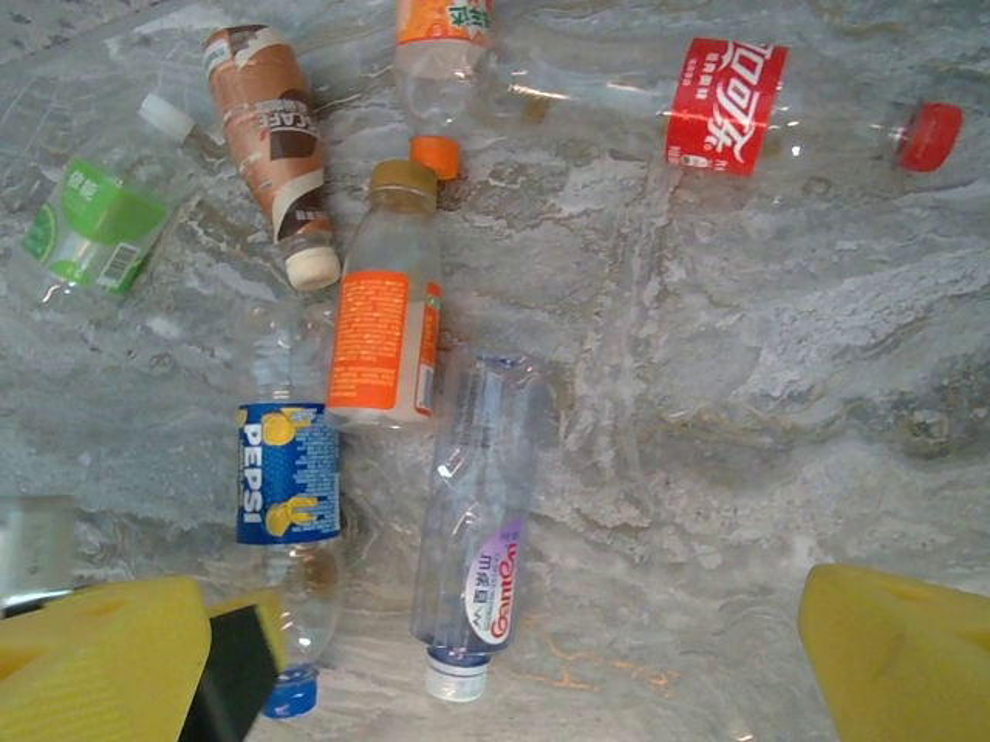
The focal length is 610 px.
<question>The brown bottle located at x=271, y=147 sits on which side of the fingers, left or right?</question>
<answer>left</answer>
<question>How far must the end effector travel sideways and vertically to aim directly at the red-label bottle located at x=727, y=108? Answer in millimeters.</question>
<answer>right 109 millimeters, up 63 millimeters</answer>
<question>How far must the end effector move forward until its tips are level with the Pepsi bottle located at x=290, y=472? Answer in millimeters.</question>
<answer>205 millimeters</answer>
<question>Along the gripper's forward direction, how far do the fingertips have left to the orange-label bottle located at x=384, y=317? Answer in millimeters.</question>
<answer>235 millimeters</answer>
<question>Could you say whether the green-label bottle located at x=93, y=232 or the purple label is closer to the end effector tips?</question>
<answer>the purple label</answer>
<question>Depth of the brown bottle located at x=271, y=147 from the viewer? Answer in millimeters.</question>
<answer>365 millimeters</answer>
